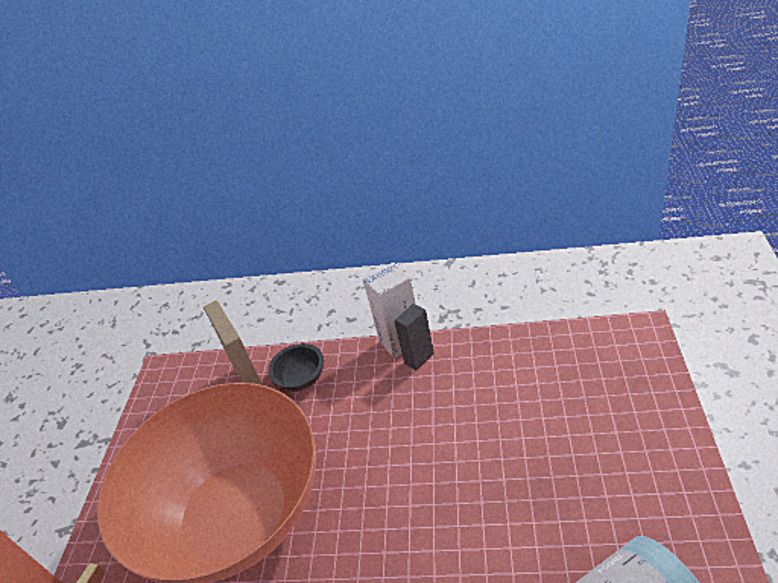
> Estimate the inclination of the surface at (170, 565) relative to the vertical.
42 deg
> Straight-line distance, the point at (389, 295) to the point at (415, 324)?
34 mm
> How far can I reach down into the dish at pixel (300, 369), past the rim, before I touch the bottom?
13 mm
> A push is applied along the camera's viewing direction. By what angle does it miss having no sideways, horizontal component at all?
48 deg
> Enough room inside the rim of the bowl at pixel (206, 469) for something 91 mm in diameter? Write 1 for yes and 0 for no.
1
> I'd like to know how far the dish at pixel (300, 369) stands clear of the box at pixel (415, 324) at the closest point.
73 mm
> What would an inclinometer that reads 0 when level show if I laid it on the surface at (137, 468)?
63 deg
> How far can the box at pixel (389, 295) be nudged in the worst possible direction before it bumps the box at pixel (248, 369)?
117 mm
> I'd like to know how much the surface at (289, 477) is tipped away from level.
43 deg
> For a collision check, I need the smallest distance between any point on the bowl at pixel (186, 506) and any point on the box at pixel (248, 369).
21 mm
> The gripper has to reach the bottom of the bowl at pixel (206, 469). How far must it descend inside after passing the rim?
59 mm
